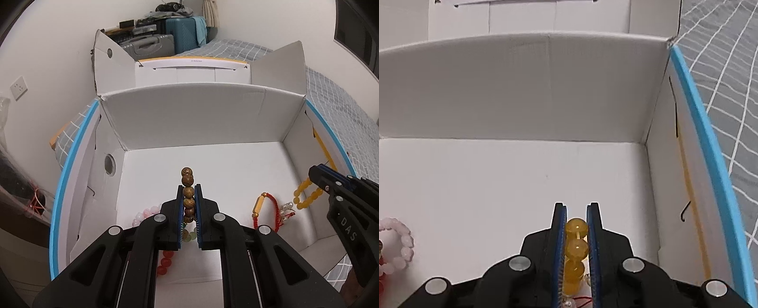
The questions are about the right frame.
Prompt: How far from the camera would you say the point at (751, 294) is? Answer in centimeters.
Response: 7.8 centimeters.

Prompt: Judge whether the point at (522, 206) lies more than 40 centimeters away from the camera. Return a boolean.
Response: False

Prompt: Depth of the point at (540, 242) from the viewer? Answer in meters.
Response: 0.087 meters.

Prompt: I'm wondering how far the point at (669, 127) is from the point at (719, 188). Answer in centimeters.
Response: 8.6 centimeters.

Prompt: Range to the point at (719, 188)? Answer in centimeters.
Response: 11.1 centimeters.

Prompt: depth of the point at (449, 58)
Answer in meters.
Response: 0.201 meters.

